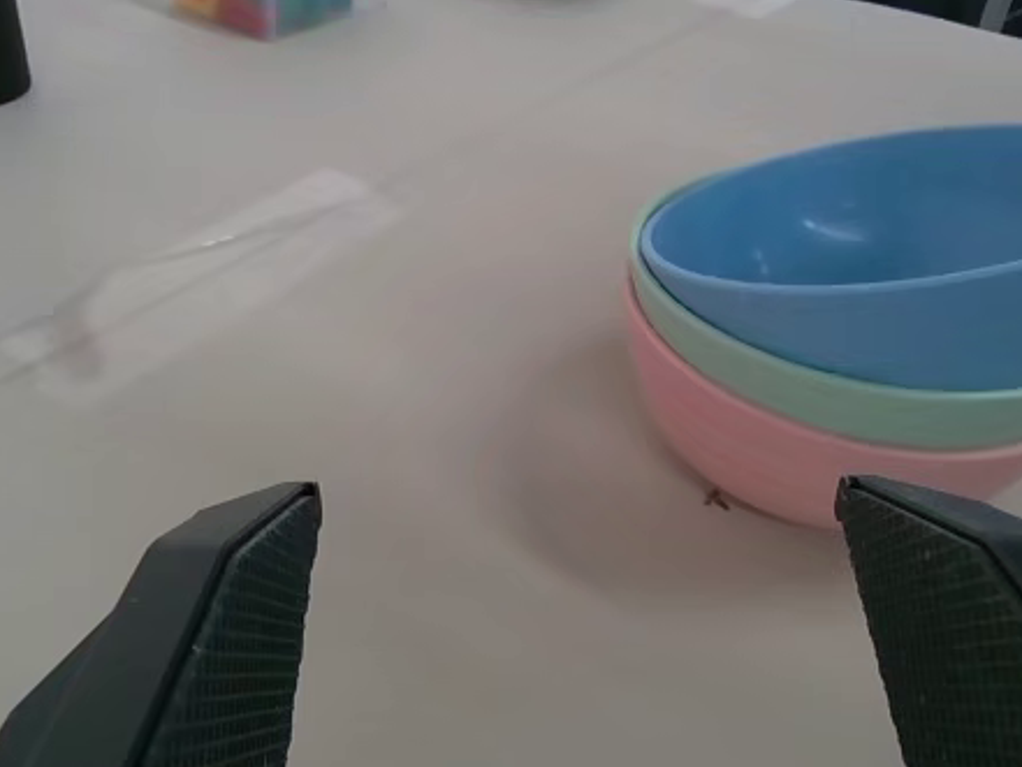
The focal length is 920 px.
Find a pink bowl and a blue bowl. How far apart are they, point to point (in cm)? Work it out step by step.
Pink bowl: pixel (772, 462), depth ≈ 23.3 cm
Blue bowl: pixel (881, 300), depth ≈ 19.9 cm
Gap in the image plane ≈ 3.9 cm
Depth gap = 23.3 - 19.9 = 3.4 cm
Distance = √(gap in the image plane² + depth gap²) = √(3.9² + 3.4²) = 5.2 cm
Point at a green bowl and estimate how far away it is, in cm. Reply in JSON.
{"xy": [840, 404], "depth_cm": 21.2}
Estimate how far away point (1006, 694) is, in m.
0.070
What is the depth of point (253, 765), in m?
0.077
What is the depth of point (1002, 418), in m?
0.210
